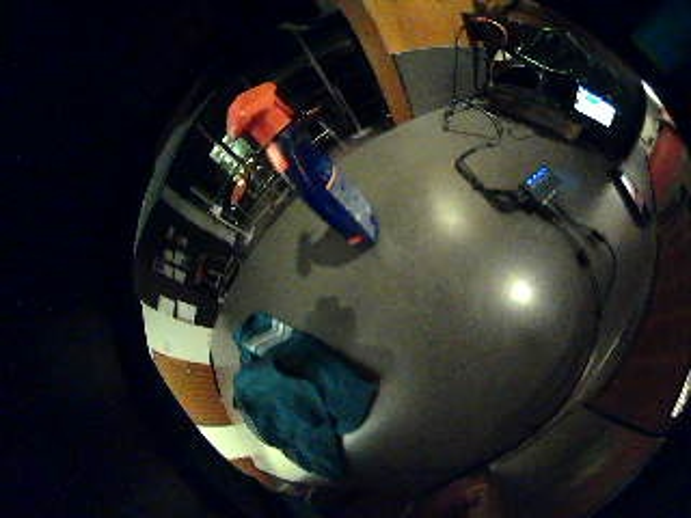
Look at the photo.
**Need the closer of the surface at (292, 253) and the surface at (344, 275) to the camera.**
It's the surface at (344, 275).

**what depth is the surface at (458, 374) at**
Depth: 6.0 in.

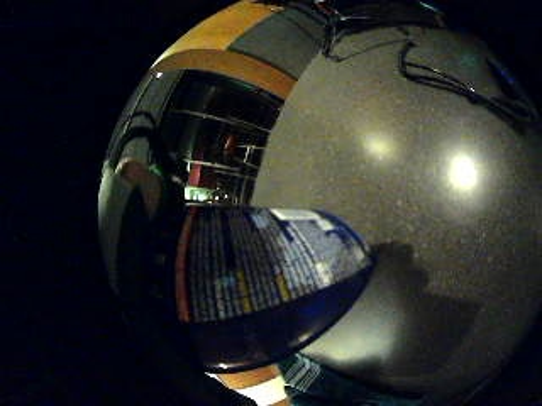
**Need the closer of the surface at (324, 137) and the surface at (407, 268) to the camera.**
It's the surface at (407, 268).

**what depth is the surface at (390, 251) at**
Depth: 3.6 in.

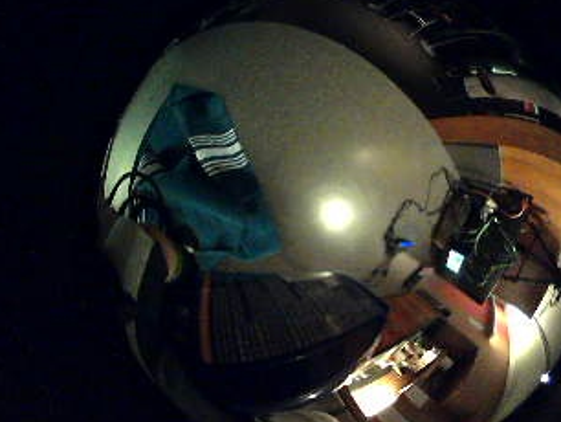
**Need the closer of the surface at (369, 268) and the surface at (349, 153) to the camera.**
It's the surface at (349, 153).

**what depth is the surface at (354, 142) at**
Depth: 10.5 in.

